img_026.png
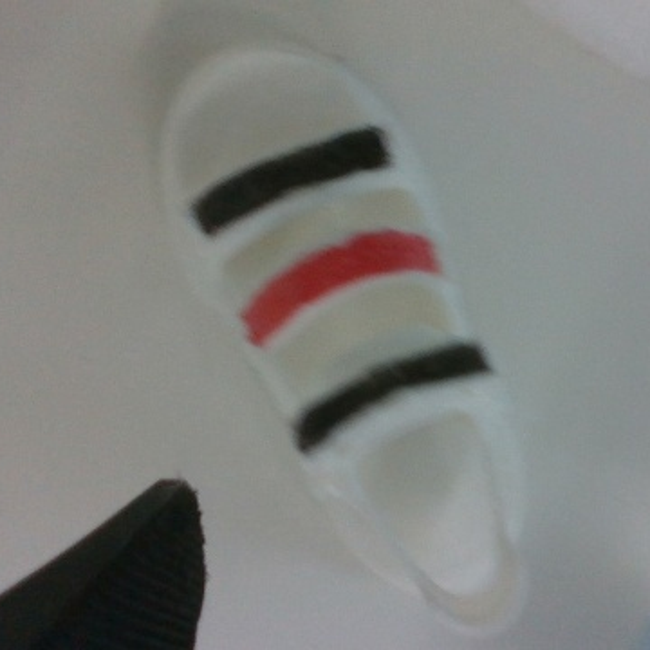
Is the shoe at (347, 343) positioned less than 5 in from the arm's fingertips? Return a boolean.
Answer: true
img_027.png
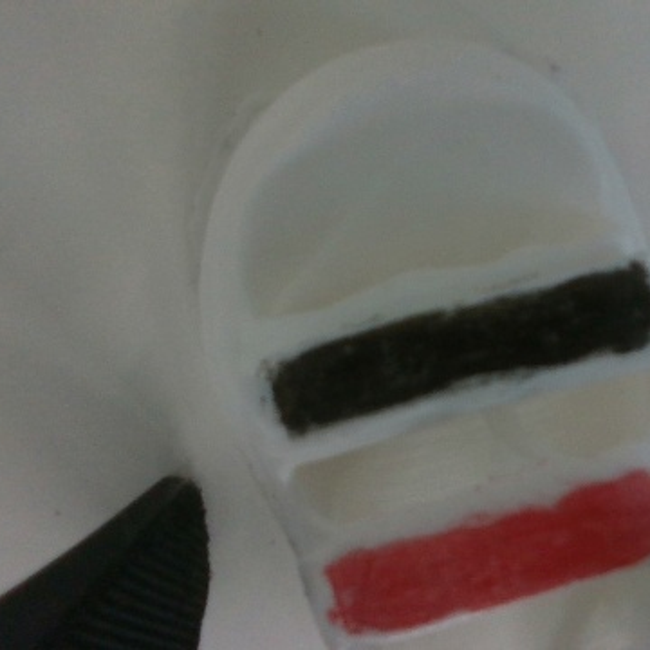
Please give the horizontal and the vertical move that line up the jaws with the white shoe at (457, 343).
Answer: right: 0.0 in; up: 1.5 in
